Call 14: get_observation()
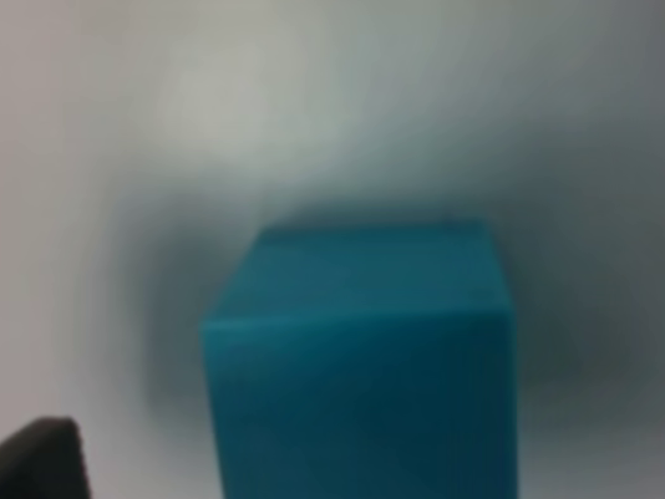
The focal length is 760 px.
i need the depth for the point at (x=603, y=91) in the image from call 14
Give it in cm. roughly 12.8 centimetres
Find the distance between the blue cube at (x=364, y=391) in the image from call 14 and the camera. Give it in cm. roughly 10.2 centimetres
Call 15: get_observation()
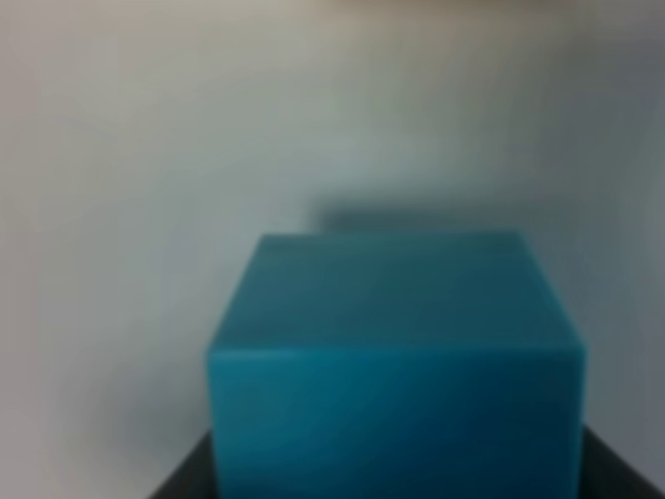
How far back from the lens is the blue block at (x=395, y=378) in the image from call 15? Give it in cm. roughly 8.7 centimetres
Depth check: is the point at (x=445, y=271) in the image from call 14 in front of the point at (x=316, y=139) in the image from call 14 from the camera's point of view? yes
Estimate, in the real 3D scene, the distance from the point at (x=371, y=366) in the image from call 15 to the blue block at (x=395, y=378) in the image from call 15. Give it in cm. roughly 0.3 centimetres
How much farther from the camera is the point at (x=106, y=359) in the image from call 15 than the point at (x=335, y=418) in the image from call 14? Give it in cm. 5.3 centimetres
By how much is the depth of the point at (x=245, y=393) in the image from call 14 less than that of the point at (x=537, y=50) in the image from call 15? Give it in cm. 2.8 centimetres
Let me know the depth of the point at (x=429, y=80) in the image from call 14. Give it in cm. roughly 13.0 centimetres
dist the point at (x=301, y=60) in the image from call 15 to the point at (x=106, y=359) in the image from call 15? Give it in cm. roughly 7.2 centimetres
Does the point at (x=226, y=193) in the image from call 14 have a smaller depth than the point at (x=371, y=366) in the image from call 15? no
